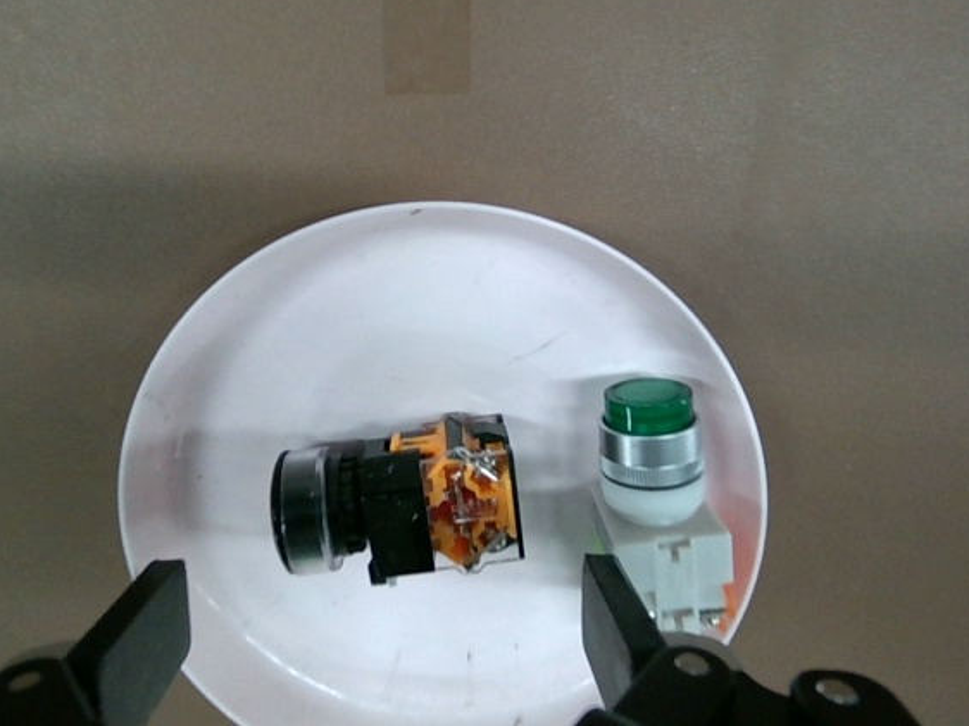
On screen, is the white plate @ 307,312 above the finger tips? yes
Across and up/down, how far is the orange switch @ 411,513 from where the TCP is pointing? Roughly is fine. right by 0 centimetres, then up by 1 centimetre
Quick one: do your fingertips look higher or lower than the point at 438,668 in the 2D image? higher
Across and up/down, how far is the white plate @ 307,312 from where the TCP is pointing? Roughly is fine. left by 3 centimetres, then up by 6 centimetres
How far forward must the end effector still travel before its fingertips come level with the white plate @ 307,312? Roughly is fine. 4 centimetres
